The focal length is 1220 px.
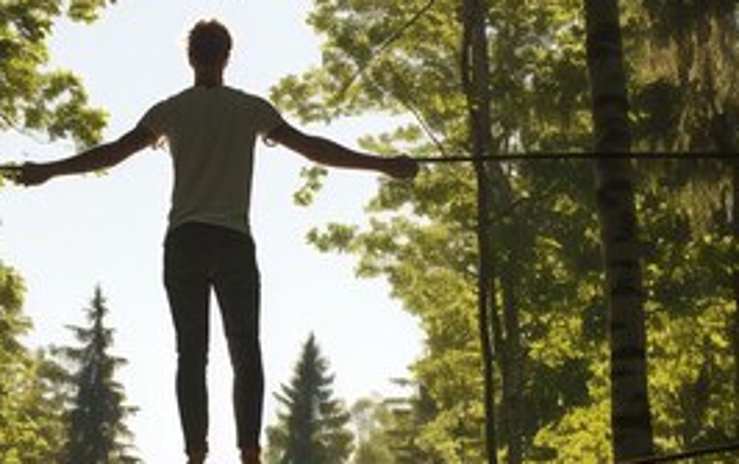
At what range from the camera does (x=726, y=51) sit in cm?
1891

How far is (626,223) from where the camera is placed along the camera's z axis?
378 inches

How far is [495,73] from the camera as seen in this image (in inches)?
943

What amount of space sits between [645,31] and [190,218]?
13.8 m

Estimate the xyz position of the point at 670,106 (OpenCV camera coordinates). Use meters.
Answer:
(4.98, -2.06, 21.57)

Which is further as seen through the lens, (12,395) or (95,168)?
(12,395)

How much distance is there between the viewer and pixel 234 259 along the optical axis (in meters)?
6.92

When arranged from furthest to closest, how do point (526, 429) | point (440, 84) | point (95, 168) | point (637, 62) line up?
point (526, 429)
point (440, 84)
point (637, 62)
point (95, 168)

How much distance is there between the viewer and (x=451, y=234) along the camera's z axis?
1057 inches

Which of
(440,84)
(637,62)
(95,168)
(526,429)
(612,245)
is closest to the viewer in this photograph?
(95,168)

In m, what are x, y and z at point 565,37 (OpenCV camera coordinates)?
(3.45, -3.46, 22.97)

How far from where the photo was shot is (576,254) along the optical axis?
1028 inches

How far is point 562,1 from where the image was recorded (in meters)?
20.8

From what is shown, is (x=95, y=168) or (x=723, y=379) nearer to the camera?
(x=95, y=168)

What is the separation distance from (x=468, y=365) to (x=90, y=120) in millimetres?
14403

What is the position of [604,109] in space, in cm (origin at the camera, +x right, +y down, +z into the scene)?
(177, -92, 978)

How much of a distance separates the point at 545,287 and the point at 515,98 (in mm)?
3476

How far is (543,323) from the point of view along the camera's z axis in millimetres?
24828

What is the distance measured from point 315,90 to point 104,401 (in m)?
39.7

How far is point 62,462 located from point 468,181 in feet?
136

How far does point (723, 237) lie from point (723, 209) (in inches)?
81.4

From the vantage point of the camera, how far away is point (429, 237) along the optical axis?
2657 centimetres

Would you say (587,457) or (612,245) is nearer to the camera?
(612,245)
